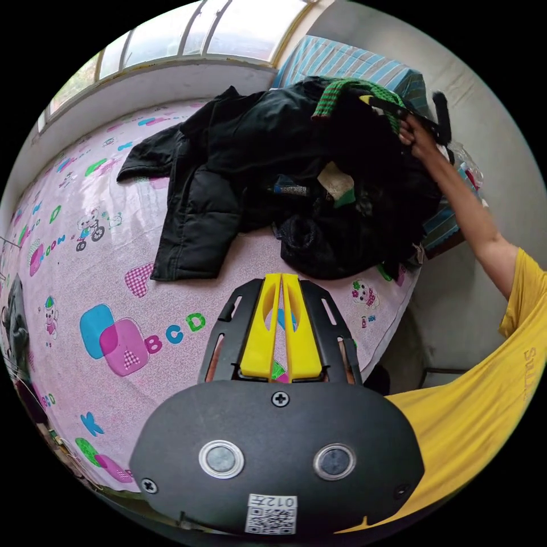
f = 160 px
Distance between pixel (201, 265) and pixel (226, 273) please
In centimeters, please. Straight line: 7.6 centimeters.
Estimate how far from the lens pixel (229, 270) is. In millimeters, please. 447 millimeters from the camera.
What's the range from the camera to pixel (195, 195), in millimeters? 414 millimeters.
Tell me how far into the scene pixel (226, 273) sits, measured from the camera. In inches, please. 17.4 inches from the camera.
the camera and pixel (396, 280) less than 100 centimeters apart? yes
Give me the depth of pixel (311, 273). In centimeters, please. The camera is 51.7 centimeters from pixel (311, 273).
